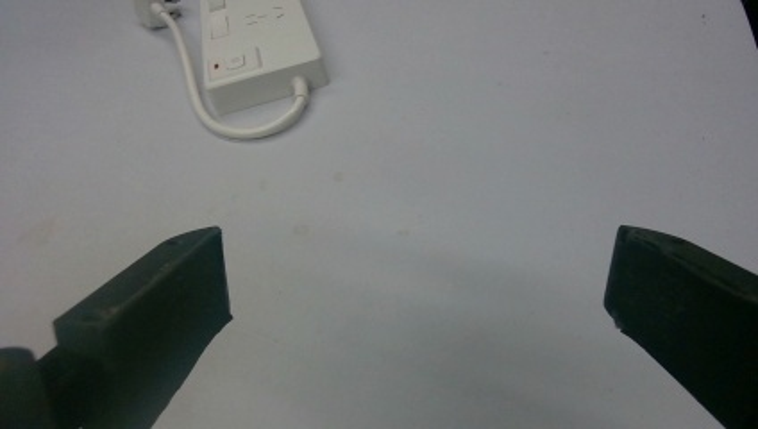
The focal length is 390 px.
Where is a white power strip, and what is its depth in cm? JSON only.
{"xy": [261, 50], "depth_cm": 28.6}
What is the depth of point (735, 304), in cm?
6.3
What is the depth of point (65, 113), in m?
0.311
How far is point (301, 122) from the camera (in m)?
0.273
